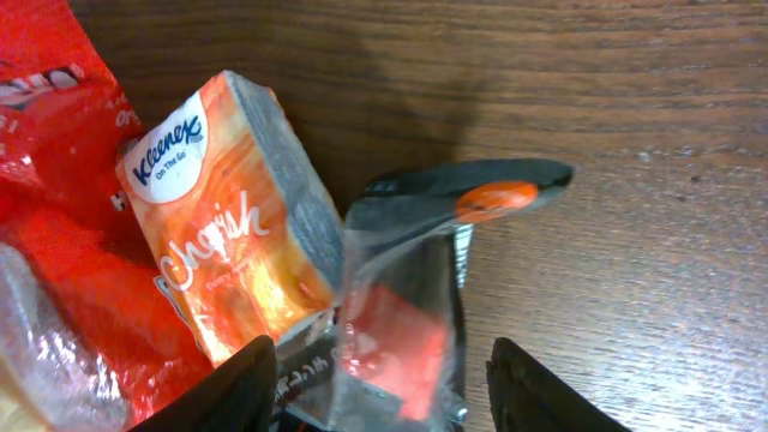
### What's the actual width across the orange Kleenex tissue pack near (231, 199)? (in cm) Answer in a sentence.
The real width of the orange Kleenex tissue pack near (231, 199) is roughly 5.3 cm.

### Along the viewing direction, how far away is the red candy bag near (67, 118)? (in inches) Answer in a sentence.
The z-distance from the camera to the red candy bag near (67, 118) is 4.1 in.

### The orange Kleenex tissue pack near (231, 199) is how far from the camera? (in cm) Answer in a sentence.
The orange Kleenex tissue pack near (231, 199) sits 10.5 cm from the camera.

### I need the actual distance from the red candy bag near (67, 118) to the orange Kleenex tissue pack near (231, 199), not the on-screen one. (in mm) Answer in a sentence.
The straight-line distance between the red candy bag near (67, 118) and the orange Kleenex tissue pack near (231, 199) is 49 mm.

